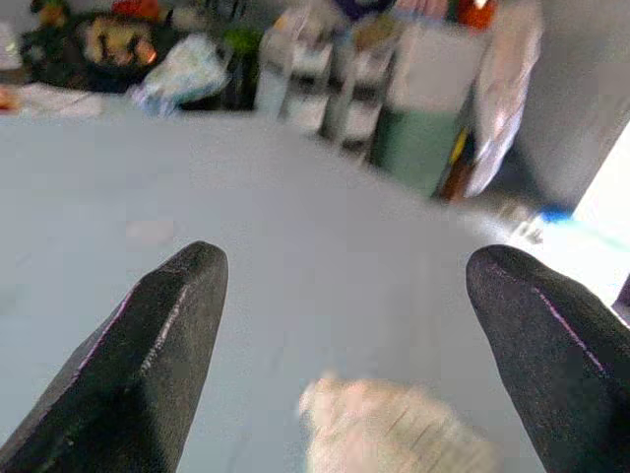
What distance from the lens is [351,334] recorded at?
313 millimetres

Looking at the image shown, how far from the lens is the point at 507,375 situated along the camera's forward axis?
0.284 feet

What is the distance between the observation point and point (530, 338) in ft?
0.252

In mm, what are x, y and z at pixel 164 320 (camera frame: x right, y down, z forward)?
(-25, 15, 66)

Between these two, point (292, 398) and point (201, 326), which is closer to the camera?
point (201, 326)

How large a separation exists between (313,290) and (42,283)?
21.0 cm

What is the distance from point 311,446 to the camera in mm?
219

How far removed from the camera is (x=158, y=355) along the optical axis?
64mm

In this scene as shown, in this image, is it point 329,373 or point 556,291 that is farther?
point 329,373

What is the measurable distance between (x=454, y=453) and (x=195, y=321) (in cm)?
21.1

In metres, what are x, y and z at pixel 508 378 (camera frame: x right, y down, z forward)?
(0.042, 0.032, 0.086)

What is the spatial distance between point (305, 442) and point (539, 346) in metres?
0.182

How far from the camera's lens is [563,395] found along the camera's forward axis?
68mm

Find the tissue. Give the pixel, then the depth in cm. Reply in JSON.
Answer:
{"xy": [394, 433], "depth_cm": 22.9}

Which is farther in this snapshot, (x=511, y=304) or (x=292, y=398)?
(x=292, y=398)

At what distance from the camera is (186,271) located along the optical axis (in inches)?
2.80

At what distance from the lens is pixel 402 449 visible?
21.9 centimetres
